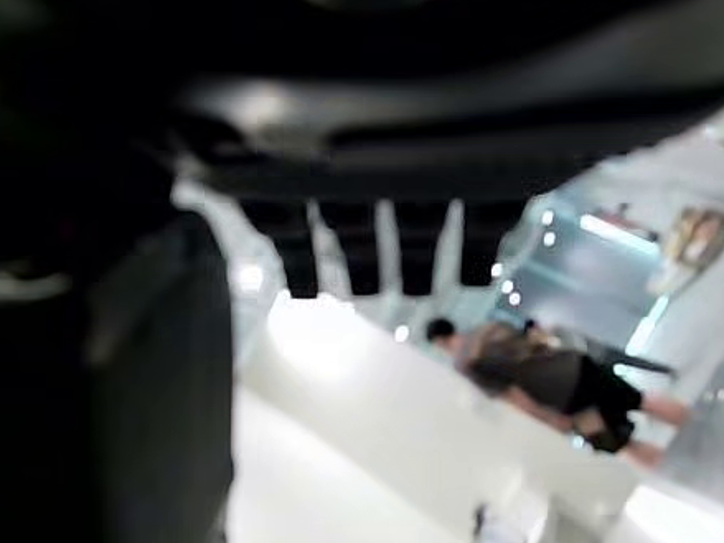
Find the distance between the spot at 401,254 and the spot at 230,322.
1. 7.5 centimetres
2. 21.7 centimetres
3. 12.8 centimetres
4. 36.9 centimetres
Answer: 1. 7.5 centimetres
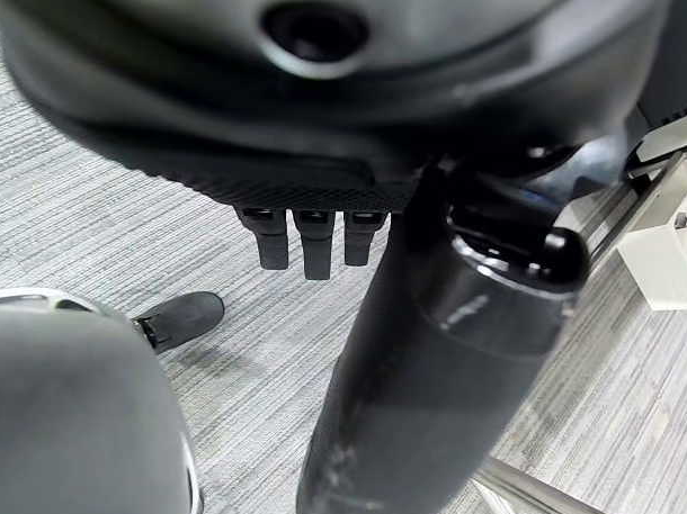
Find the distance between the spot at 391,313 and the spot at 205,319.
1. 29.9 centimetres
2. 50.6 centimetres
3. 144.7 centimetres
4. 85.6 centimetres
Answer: 2. 50.6 centimetres
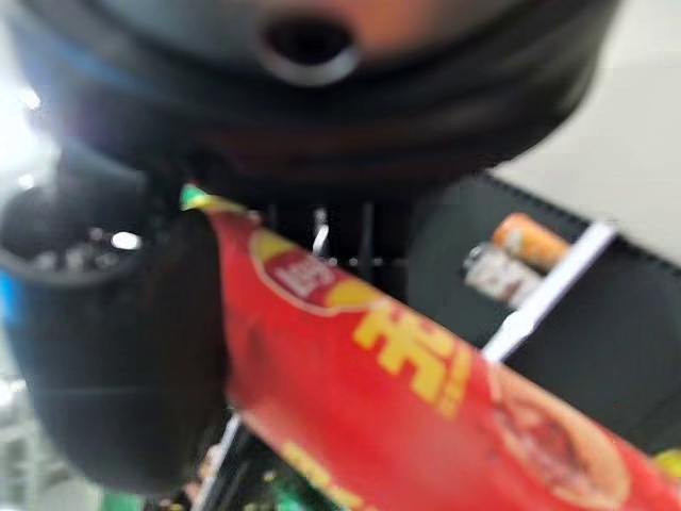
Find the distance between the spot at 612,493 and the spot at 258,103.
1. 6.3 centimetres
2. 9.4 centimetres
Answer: 2. 9.4 centimetres
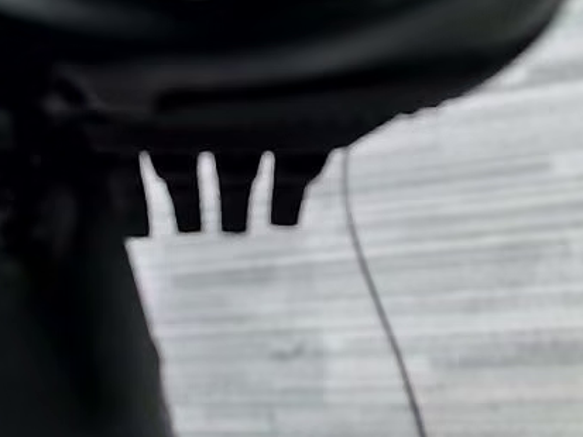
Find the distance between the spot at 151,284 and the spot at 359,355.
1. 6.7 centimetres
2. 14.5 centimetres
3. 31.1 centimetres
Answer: 3. 31.1 centimetres
